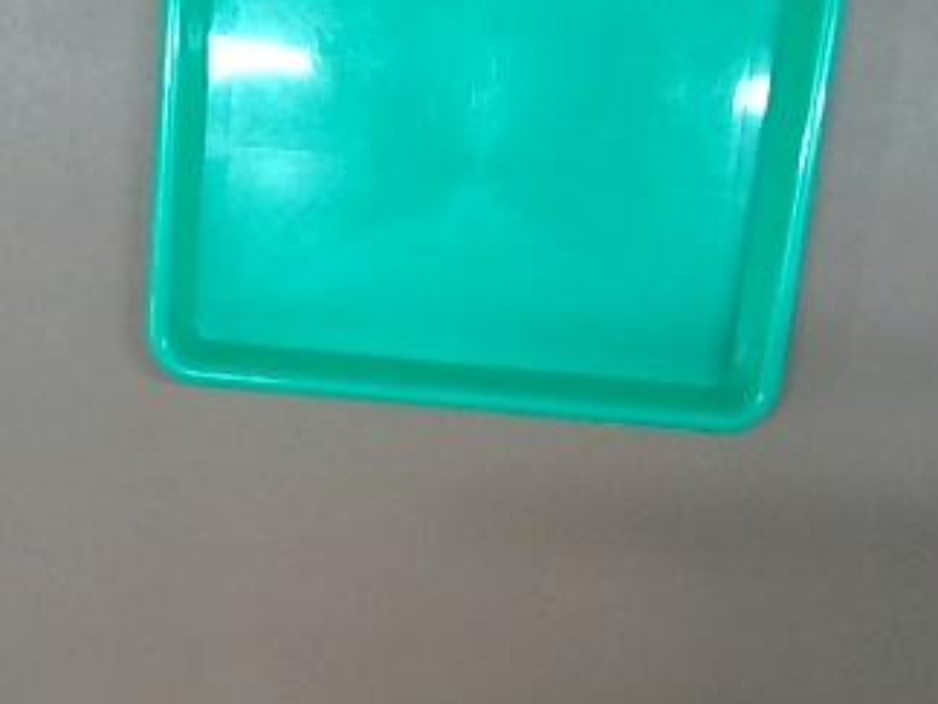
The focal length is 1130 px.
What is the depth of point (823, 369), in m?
0.620
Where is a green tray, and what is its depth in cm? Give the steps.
Location: (490, 146)
Edge pixels: (161, 125), (813, 187)
Span in pixels = √((813 − 161)² + (187 − 125)²) = 655 px
Actual span ≈ 33.6 cm
Distance = focal length × actual span ÷ span in pixels = 1130 × 33.6 ÷ 655 = 58.0 cm
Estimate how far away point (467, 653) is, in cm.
65.8
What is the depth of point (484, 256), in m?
0.608
